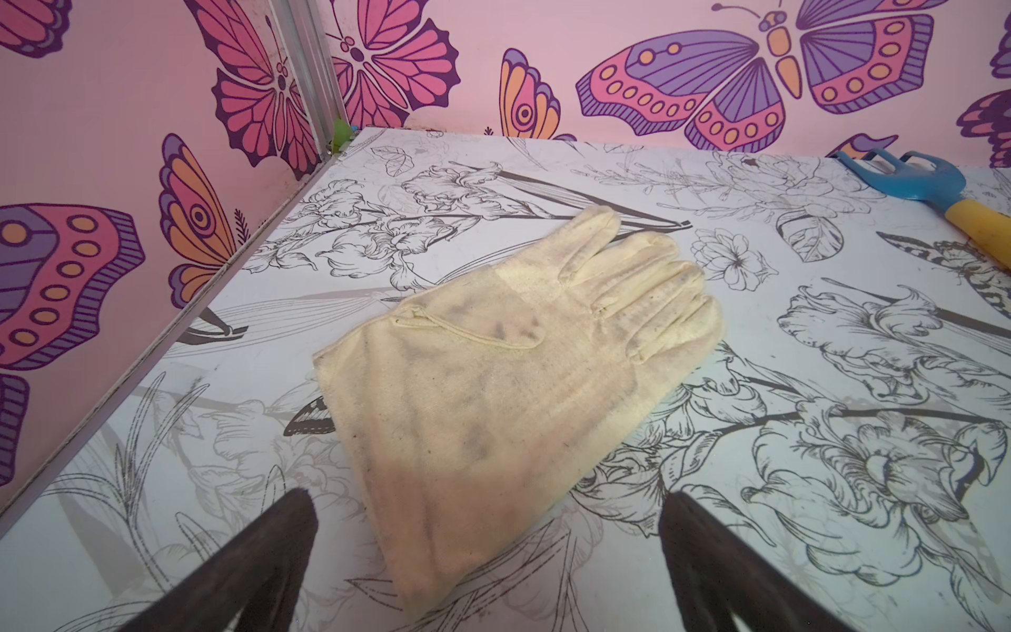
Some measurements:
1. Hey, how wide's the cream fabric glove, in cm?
The real width of the cream fabric glove is roughly 13.2 centimeters.
